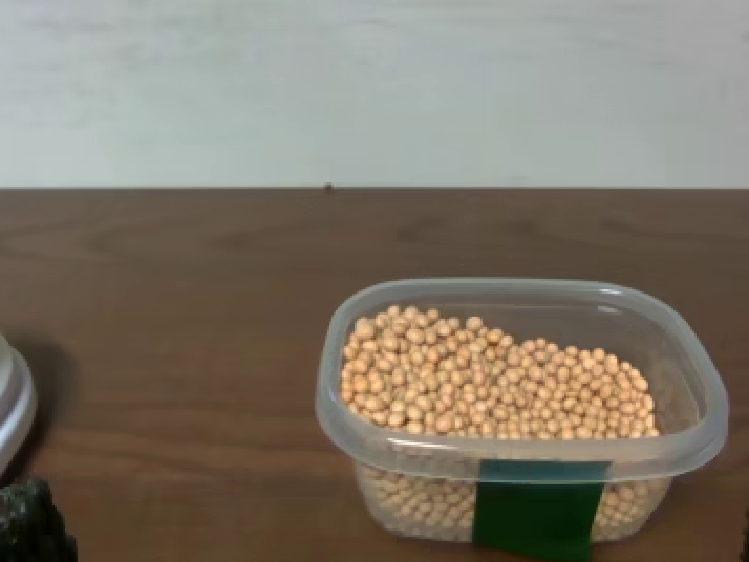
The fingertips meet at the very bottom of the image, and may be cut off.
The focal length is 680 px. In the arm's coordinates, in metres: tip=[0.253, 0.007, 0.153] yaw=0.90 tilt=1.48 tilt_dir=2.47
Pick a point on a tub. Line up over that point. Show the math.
Tub: at (647, 454)
Going straight down, the gripper lands: below the picture
Gap right in the picture ≈ 0.089 m
Gap up in the picture ≈ 0.115 m
Picture right, in the arm's axes = (cos(yaw), sin(yaw)) = (cos(0.90), sin(0.90)) = (0.622, 0.783)
Picture up, in the arm's axes = (-sin(yaw), cos(yaw)) = (-0.783, 0.622)
Move = gap right * picture right + gap up * picture up = 0.089 * (0.622, 0.783) + 0.115 * (-0.783, 0.622) = (-0.035, 0.141) m
Goal = tip + move = (0.253, 0.007) + (-0.035, 0.141) = (0.218, 0.148) m
Length of the move = sqrt((-0.035)^2 + 0.141^2) = 0.145 m
Lined up before moving (within 0.02 m)? 0.145 >= 0.02, so no
